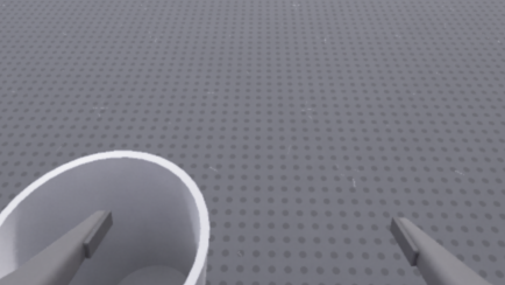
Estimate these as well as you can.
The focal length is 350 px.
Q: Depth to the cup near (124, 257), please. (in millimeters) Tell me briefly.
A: 194 millimetres from the camera.
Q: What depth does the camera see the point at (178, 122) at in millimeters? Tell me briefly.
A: Depth: 289 millimetres.
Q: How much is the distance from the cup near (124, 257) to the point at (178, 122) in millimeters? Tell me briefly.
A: Close to 124 millimetres.
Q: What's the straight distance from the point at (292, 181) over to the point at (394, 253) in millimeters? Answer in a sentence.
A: I'd say 78 millimetres.
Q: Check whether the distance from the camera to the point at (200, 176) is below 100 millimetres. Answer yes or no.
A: No.
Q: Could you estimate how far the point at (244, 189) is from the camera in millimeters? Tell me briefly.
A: 246 millimetres from the camera.
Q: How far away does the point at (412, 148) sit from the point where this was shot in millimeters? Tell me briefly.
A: About 270 millimetres.
